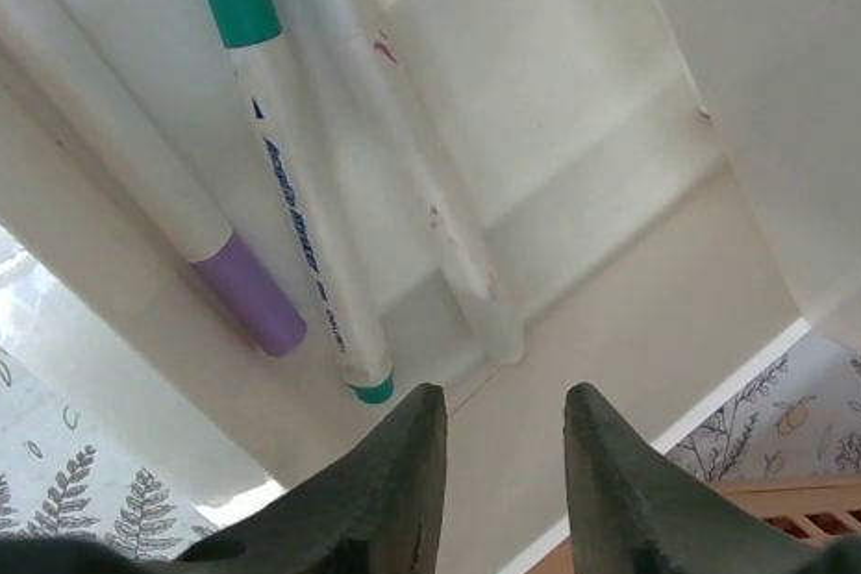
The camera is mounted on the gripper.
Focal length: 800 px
[request] If you flipped this picture across its horizontal axis, on which side of the teal marker near x=280, y=143 would the purple marker near x=65, y=89 be: left or right?
[reply] left
[request] For the slowest grab of the teal marker near x=280, y=143, should the gripper parked at the right or left edge of the picture be used?
[reply] right
[request] Should a rope on the purple marker near x=65, y=89 be pulled leftwards to centre it in the frame?
[reply] no
